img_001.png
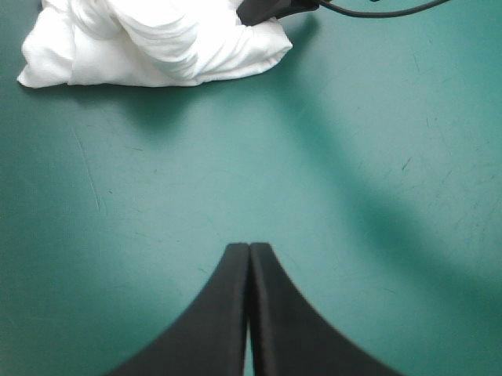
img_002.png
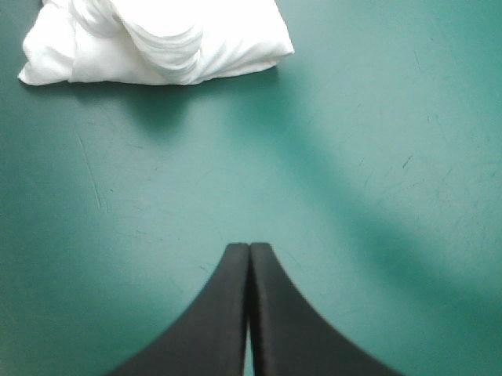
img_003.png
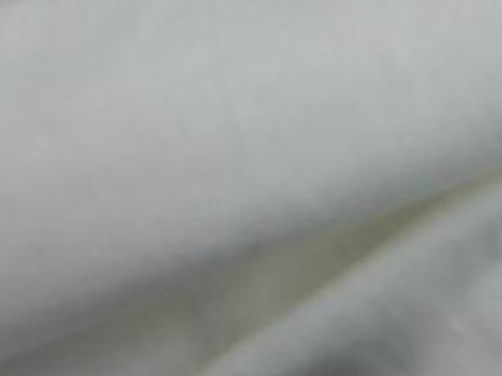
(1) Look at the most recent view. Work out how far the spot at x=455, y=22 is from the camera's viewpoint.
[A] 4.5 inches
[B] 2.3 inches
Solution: [A] 4.5 inches
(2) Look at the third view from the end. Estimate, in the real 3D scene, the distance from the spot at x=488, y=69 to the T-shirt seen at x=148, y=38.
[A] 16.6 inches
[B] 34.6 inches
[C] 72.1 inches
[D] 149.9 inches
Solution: [A] 16.6 inches
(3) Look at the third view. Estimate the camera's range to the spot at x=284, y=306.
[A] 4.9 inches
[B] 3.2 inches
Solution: [A] 4.9 inches
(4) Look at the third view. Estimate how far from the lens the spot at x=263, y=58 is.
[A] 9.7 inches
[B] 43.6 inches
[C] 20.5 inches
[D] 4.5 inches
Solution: [D] 4.5 inches
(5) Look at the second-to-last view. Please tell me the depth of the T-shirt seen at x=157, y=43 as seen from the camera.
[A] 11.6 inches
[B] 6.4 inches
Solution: [A] 11.6 inches
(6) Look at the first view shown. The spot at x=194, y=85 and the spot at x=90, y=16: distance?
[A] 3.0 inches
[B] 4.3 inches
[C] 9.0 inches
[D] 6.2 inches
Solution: [B] 4.3 inches
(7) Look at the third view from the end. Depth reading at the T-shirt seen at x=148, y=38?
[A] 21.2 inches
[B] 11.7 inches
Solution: [B] 11.7 inches
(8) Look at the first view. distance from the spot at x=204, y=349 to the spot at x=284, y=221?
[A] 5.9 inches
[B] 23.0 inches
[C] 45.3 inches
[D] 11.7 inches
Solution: [D] 11.7 inches
